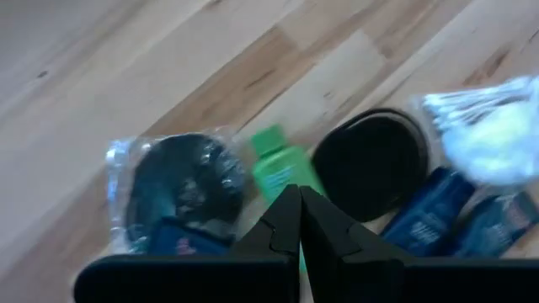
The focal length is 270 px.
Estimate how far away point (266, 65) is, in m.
0.204
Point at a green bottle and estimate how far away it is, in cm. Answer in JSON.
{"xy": [281, 168], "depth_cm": 17.6}
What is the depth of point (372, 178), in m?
0.204
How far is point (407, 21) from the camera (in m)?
0.220
